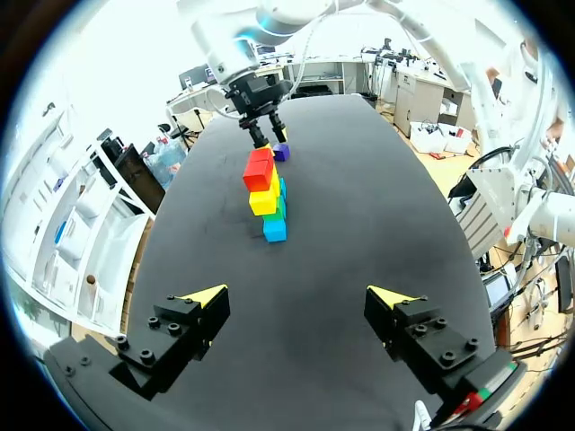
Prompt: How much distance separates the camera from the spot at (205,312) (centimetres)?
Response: Its depth is about 8.1 cm.

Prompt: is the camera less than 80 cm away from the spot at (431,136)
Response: No.

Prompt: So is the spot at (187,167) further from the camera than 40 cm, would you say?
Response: Yes.

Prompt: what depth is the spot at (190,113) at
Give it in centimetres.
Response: Roughly 147.6 cm from the viewpoint.

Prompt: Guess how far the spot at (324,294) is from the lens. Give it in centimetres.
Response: 25.0 cm or so.

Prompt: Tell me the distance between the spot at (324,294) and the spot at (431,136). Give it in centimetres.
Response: It comes to 200.9 cm.

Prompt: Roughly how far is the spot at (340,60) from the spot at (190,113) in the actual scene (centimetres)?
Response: roughly 194.1 cm

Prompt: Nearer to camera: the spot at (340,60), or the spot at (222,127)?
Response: The spot at (222,127) is in front.

